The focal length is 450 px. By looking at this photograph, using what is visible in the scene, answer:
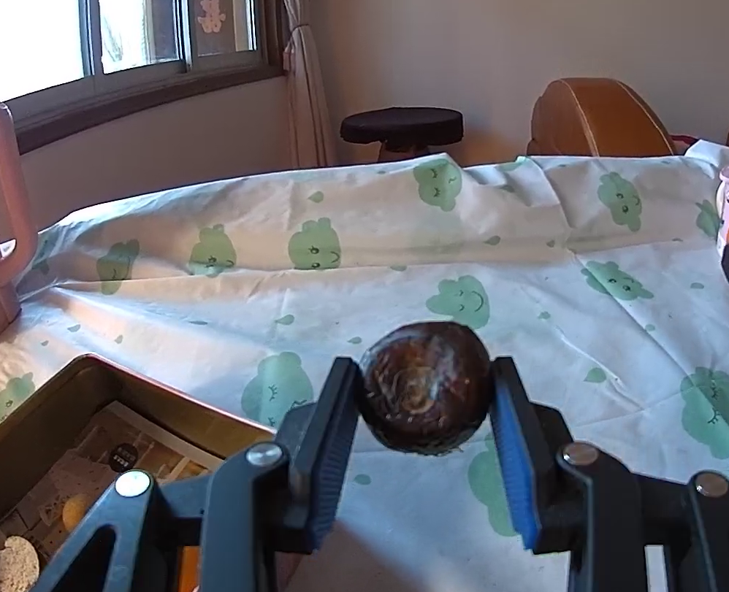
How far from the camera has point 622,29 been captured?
1754 millimetres

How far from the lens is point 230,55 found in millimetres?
1807

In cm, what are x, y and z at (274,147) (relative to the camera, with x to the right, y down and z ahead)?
(-46.9, -73.8, 213.7)

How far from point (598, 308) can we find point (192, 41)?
73.08 inches

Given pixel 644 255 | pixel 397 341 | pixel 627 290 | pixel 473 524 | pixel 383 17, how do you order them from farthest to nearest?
pixel 383 17 → pixel 644 255 → pixel 627 290 → pixel 473 524 → pixel 397 341

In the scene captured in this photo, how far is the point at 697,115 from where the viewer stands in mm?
1828

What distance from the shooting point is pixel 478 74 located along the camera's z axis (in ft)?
7.03

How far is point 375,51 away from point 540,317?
2.38 m

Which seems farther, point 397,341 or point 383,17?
point 383,17

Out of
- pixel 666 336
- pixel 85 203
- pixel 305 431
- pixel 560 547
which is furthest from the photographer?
pixel 85 203

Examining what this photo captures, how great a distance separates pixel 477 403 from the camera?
10.6 centimetres

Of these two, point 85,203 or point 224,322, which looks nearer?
point 224,322

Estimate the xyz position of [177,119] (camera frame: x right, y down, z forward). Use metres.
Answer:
(-0.716, -0.635, 1.474)

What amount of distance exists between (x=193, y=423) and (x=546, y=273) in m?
0.27

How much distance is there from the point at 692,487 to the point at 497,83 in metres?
2.47

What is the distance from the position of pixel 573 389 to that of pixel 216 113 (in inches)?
71.81

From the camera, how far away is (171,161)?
4.882 feet

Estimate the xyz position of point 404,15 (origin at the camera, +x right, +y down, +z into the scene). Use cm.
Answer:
(17.8, -152.3, 208.6)

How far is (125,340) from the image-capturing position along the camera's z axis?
298 millimetres

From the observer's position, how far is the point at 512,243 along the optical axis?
360 mm

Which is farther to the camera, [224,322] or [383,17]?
[383,17]

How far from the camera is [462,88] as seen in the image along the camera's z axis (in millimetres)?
2204

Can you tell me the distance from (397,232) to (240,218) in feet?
0.46
